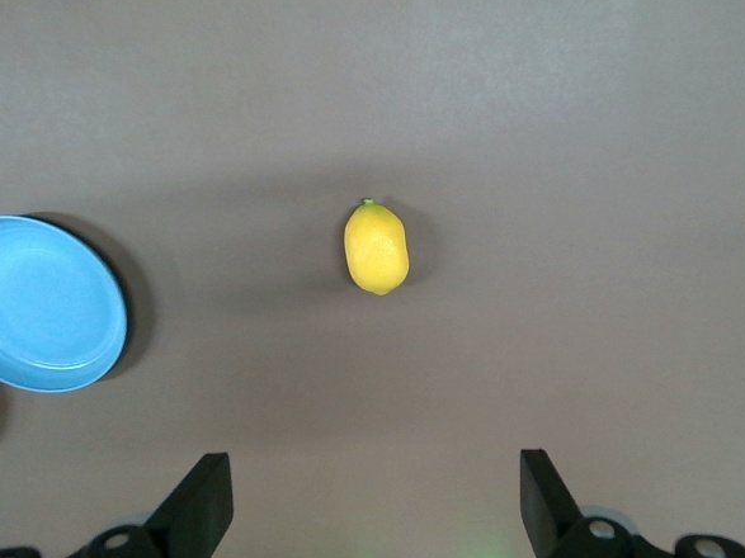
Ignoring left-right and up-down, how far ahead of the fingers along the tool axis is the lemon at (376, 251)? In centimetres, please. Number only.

30.2

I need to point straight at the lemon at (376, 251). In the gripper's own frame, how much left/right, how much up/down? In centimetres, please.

1.7 left, 5.0 up

